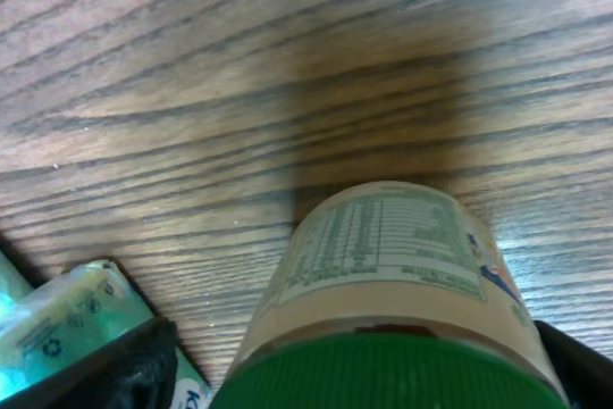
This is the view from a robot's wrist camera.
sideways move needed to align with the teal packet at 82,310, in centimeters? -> 8.6 to the left
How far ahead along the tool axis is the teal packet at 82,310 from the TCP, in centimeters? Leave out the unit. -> 1.8
